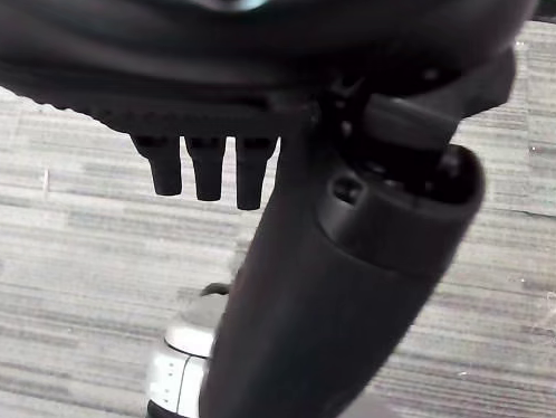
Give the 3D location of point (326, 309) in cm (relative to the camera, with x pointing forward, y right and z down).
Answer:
(7.0, 1.0, 2.1)

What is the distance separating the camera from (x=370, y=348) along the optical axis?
9.2 cm

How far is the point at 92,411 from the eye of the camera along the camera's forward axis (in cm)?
53.7

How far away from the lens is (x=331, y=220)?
6.3 cm

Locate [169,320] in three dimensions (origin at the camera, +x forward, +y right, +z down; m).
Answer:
(0.571, -0.193, 0.196)

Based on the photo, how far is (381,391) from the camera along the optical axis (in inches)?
21.90

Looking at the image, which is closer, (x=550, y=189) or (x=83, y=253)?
(x=83, y=253)

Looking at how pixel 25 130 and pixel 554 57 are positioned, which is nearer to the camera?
pixel 25 130

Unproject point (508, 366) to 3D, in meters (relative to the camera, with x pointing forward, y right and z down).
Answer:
(0.572, 0.368, 0.253)

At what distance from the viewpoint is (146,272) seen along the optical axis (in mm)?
589

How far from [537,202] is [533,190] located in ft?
0.07

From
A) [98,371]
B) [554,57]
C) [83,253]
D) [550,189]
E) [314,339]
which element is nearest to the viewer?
[314,339]

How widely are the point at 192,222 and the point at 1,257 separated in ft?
1.21

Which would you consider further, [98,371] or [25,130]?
[25,130]

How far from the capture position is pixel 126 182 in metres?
0.62

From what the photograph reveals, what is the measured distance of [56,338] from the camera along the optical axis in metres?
0.56

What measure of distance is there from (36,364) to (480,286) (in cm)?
77.9

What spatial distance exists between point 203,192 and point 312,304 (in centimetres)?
12.5

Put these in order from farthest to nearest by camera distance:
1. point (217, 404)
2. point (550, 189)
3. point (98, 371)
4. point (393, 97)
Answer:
point (550, 189) → point (98, 371) → point (217, 404) → point (393, 97)

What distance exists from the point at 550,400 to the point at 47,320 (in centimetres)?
85.4

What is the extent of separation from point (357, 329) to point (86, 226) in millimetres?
653

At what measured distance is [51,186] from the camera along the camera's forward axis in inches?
24.34

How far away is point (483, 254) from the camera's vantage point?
1.991ft
